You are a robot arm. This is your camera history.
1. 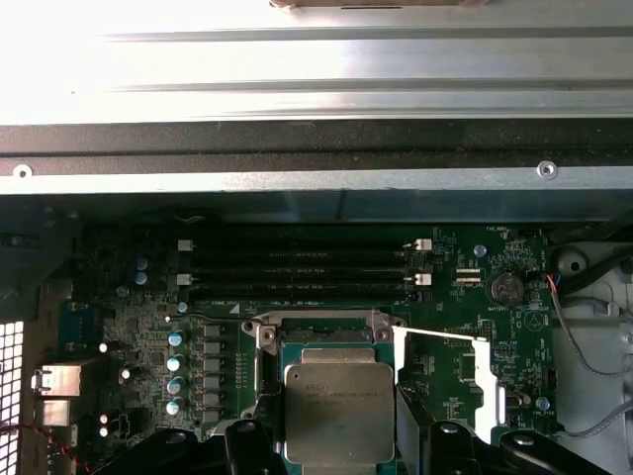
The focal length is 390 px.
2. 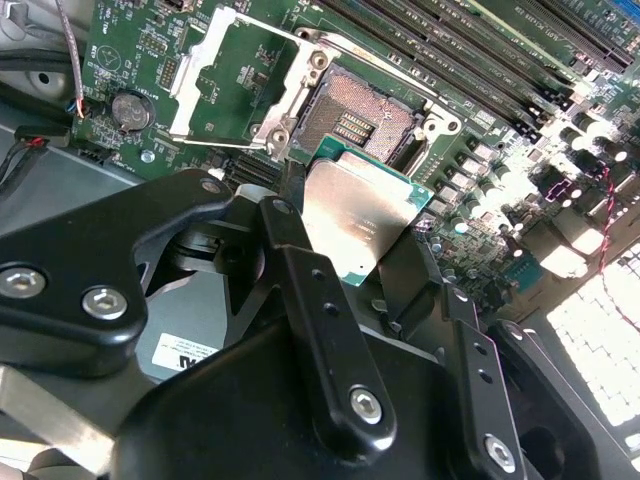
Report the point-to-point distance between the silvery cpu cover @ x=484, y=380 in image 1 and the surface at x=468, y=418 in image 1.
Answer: 2.4 inches
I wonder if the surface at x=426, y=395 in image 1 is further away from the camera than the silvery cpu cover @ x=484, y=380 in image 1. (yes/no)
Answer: Yes
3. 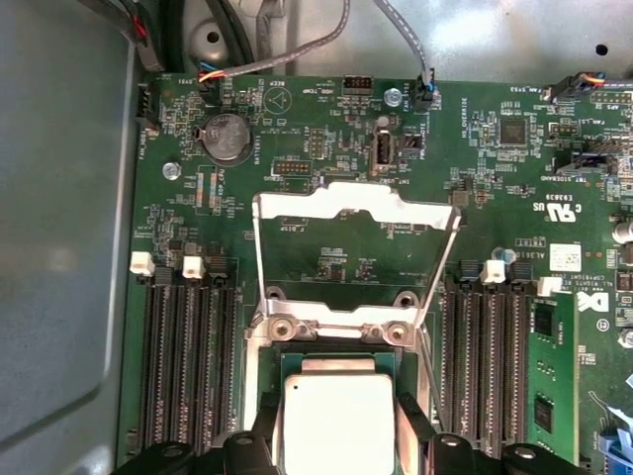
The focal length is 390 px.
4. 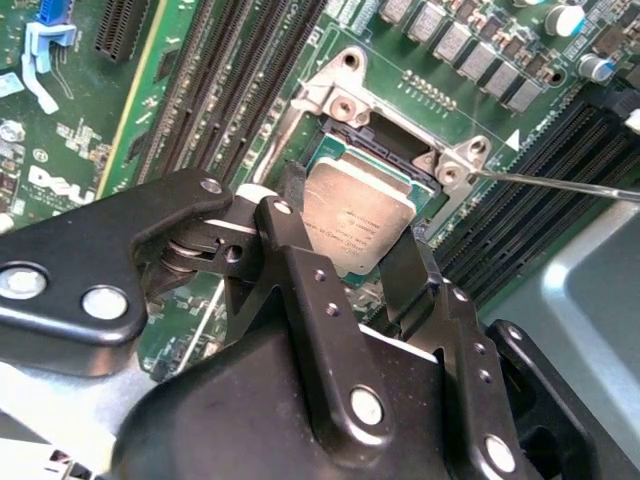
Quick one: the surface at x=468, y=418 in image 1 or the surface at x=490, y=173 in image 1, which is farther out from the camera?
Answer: The surface at x=468, y=418 in image 1
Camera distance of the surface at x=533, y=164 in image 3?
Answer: 6.5 inches
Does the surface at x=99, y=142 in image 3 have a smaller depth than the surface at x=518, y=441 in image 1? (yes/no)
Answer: No
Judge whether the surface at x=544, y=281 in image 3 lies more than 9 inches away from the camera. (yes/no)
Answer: No
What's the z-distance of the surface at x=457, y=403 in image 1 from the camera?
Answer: 9.4 inches
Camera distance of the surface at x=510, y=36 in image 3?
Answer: 7.3 inches
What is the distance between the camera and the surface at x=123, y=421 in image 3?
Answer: 6.4 inches
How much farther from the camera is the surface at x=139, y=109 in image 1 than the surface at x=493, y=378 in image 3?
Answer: 4.9 inches
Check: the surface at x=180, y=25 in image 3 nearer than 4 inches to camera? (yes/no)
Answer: No
